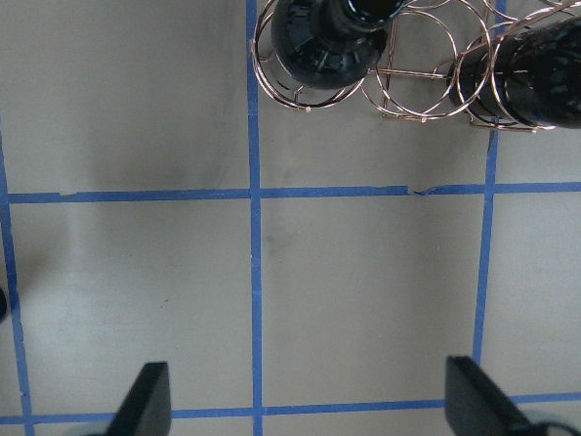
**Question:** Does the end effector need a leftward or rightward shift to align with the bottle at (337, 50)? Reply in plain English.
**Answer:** To grasp the bottle at (337, 50), the jaws have to slide right.

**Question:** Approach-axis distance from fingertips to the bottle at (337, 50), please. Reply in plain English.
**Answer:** Counting only the direction the gripper points, the bottle at (337, 50) is ahead of the jaw tips by 0.106 m.

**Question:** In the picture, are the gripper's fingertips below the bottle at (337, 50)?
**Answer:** Yes.

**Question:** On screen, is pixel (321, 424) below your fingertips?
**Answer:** Yes.

